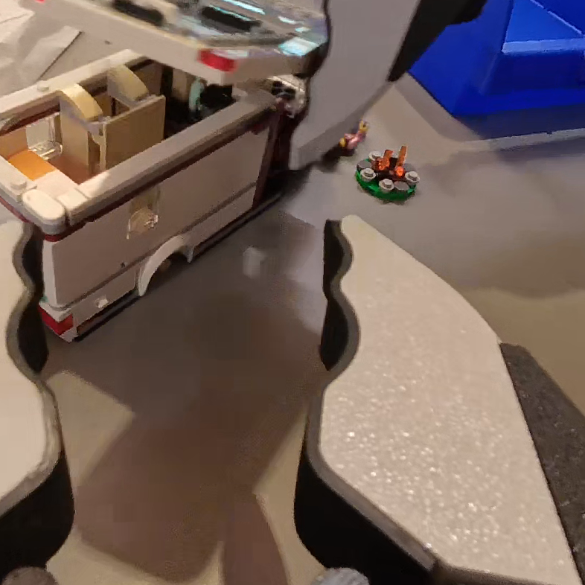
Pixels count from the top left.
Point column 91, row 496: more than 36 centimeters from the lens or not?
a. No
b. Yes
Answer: a.
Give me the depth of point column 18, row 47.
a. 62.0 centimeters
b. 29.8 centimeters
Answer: b.
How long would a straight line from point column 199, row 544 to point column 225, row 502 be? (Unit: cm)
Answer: 1.6 centimeters.
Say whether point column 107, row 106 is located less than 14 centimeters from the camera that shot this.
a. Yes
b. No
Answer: b.
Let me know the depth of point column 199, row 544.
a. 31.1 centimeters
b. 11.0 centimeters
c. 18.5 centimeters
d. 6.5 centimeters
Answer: c.
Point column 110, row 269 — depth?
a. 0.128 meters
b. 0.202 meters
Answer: b.
